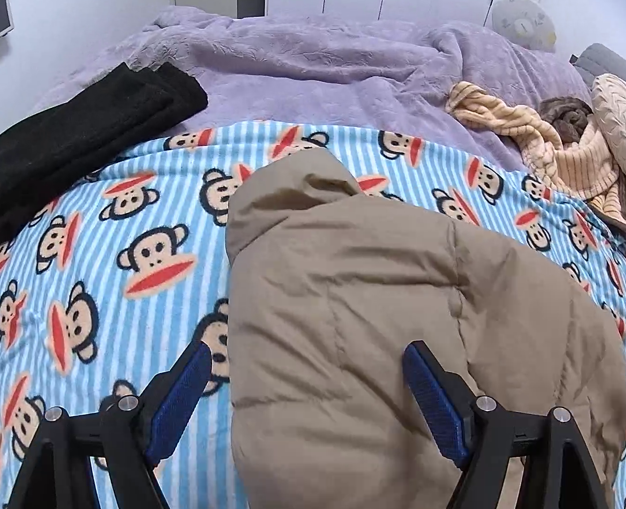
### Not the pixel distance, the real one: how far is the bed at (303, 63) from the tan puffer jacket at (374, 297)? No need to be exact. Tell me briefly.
Estimated: 54 centimeters.

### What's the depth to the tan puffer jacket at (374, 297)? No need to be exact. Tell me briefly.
It's about 14 centimeters away.

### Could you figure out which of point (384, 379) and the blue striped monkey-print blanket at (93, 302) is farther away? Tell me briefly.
The blue striped monkey-print blanket at (93, 302) is further away.

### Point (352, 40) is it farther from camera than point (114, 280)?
Yes.

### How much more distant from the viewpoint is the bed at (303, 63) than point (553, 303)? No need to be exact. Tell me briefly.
37 centimeters behind.

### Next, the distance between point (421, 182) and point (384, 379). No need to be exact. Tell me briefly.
Roughly 31 centimeters in a straight line.

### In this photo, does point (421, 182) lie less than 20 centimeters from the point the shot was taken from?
No.

